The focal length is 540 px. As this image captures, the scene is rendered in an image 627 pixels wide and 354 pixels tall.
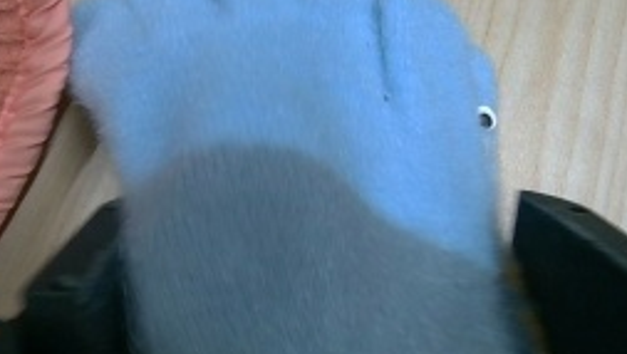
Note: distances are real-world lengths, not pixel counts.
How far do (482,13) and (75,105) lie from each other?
3.81 inches

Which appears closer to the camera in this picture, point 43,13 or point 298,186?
point 298,186

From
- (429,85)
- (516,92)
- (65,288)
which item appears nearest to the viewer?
(65,288)

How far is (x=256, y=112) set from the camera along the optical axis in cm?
8.4

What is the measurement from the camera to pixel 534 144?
0.391 ft

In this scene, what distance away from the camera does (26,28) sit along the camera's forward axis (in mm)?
100

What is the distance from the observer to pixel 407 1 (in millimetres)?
101

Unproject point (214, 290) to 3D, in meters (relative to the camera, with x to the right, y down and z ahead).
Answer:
(-0.014, 0.016, 0.073)

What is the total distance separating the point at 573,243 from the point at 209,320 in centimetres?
5.3

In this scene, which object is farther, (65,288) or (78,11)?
(78,11)

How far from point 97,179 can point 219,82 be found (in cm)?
4.2

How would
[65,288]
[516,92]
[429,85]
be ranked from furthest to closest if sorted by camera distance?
1. [516,92]
2. [429,85]
3. [65,288]

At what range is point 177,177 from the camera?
0.081 metres

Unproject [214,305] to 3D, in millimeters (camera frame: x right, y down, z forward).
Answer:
(-14, 18, 72)

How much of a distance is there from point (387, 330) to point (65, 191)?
0.246 feet

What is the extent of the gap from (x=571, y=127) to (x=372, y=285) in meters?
0.072

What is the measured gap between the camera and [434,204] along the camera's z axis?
8.6 centimetres

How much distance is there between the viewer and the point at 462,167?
0.299 feet

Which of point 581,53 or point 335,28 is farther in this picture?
point 581,53

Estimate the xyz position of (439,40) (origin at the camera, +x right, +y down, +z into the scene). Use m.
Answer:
(0.023, -0.025, 0.099)

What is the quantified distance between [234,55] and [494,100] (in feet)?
0.203

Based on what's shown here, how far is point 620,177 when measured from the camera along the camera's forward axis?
117 millimetres

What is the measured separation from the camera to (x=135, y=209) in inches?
3.22
